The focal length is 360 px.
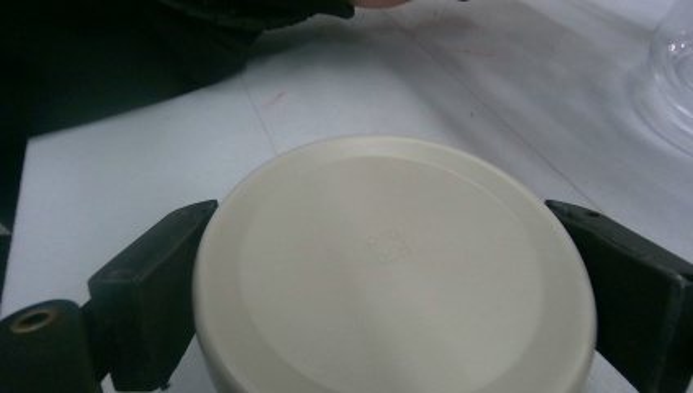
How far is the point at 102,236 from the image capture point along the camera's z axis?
0.441ft

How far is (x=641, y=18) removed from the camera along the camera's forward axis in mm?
183

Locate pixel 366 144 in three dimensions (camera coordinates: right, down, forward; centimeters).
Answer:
(0.5, -1.3, 9.1)

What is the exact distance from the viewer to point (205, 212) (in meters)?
0.084

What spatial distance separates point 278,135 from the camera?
0.157m

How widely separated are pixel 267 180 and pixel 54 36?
15.6 centimetres

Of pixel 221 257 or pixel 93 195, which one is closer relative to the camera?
pixel 221 257

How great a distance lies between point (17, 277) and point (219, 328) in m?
0.118

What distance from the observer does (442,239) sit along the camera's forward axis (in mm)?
76

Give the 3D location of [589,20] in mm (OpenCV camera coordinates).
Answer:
(129, -93, 186)

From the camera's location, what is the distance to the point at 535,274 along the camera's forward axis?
0.232 feet

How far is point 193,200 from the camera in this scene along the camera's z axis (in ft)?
0.460

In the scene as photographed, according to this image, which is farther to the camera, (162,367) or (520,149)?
(520,149)

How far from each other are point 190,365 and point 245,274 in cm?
4.1

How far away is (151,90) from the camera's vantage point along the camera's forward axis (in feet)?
0.586

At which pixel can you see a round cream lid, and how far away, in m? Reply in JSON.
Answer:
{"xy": [393, 279], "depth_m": 0.070}
